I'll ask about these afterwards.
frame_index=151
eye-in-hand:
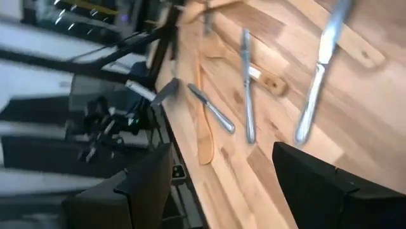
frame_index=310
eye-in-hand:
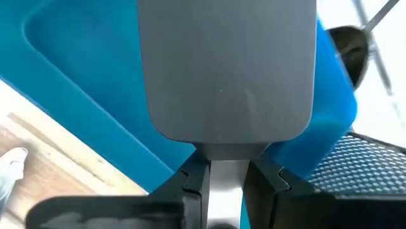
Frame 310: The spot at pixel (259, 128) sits 7.0 cm from the camera.
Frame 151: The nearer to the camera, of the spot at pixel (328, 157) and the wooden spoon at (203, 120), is the spot at pixel (328, 157).
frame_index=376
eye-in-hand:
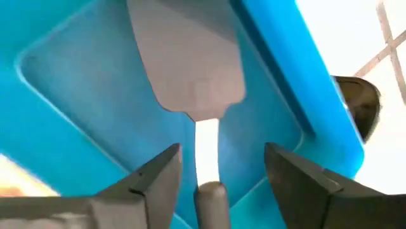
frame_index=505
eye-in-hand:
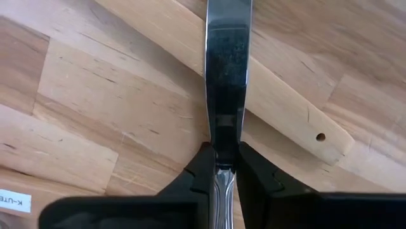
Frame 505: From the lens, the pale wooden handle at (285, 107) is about 9.6 cm away.
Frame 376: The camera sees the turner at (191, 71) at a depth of 12.7 cm.
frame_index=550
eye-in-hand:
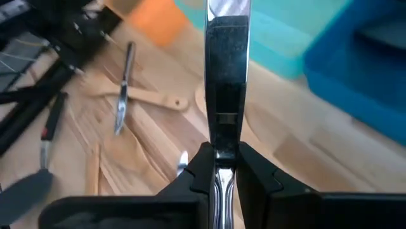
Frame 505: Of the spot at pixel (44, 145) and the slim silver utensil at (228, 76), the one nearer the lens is the slim silver utensil at (228, 76).
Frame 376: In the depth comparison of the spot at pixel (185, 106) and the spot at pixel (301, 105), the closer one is the spot at pixel (185, 106).
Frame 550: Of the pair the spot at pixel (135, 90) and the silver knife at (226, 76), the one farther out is the spot at pixel (135, 90).
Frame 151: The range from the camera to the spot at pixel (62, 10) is 305.2 cm.
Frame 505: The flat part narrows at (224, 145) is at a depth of 9.9 cm.
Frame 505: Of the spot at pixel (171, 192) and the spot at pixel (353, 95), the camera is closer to the spot at pixel (171, 192).
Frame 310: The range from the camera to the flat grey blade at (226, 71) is 6.6 cm.
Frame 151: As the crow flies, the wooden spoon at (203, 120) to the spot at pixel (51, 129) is 254.3 cm.
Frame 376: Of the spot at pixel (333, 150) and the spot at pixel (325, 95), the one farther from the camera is the spot at pixel (333, 150).
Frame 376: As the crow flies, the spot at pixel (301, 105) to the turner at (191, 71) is 14.3 cm.
